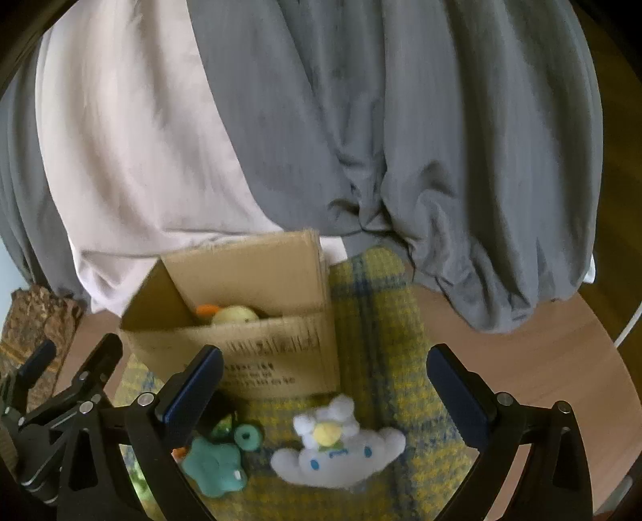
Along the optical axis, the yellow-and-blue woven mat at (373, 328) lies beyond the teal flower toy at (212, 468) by 0.178 meters.
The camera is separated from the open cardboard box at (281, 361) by 0.219 meters.
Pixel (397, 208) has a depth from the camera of 0.350 meters.
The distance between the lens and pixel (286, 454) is 0.199 meters.
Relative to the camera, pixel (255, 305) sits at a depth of 0.368 meters.
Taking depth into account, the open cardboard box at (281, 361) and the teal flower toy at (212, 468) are 0.160 meters apart.
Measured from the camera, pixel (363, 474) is 0.162 meters away.
